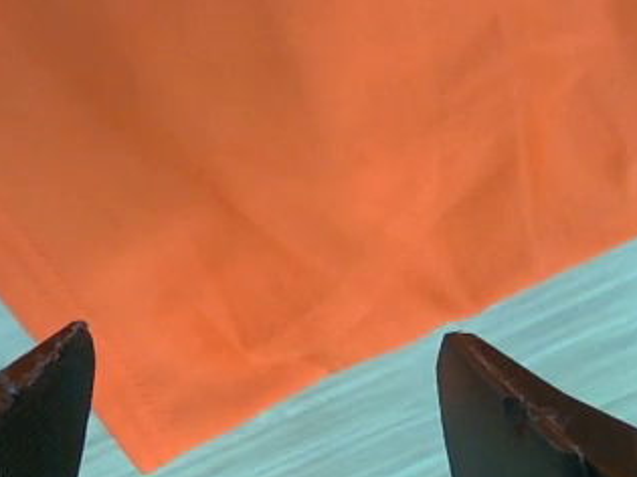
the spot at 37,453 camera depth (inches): 4.4
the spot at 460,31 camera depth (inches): 8.1
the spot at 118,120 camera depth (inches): 7.9
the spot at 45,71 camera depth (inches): 7.6
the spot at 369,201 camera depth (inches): 8.9
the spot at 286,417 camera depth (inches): 10.4
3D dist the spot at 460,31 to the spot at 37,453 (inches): 5.8
